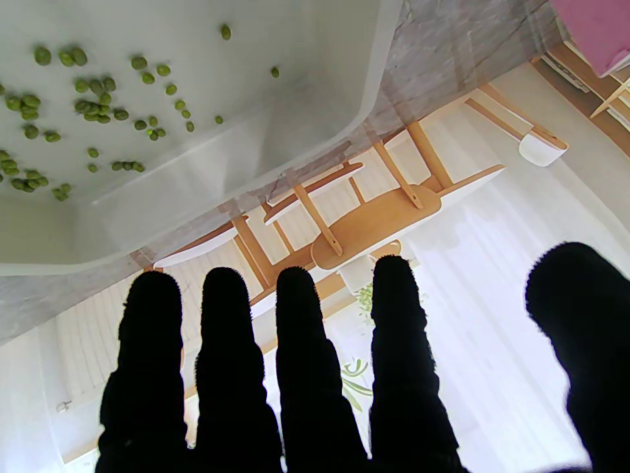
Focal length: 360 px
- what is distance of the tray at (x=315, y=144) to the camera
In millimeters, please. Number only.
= 251
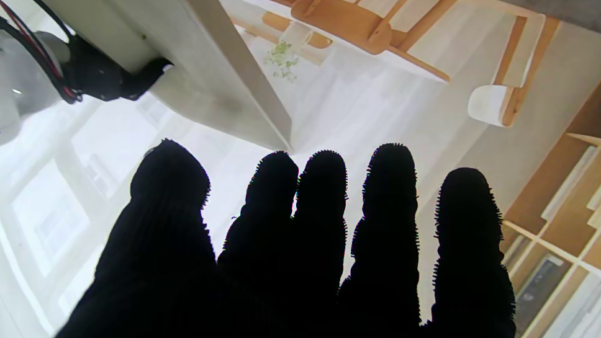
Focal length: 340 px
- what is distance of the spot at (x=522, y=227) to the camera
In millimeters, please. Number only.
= 328
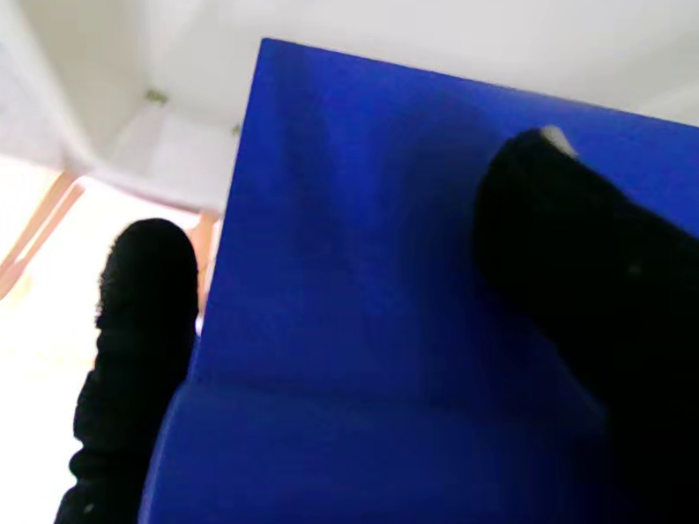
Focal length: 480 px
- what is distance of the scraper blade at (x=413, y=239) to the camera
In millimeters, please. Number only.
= 89
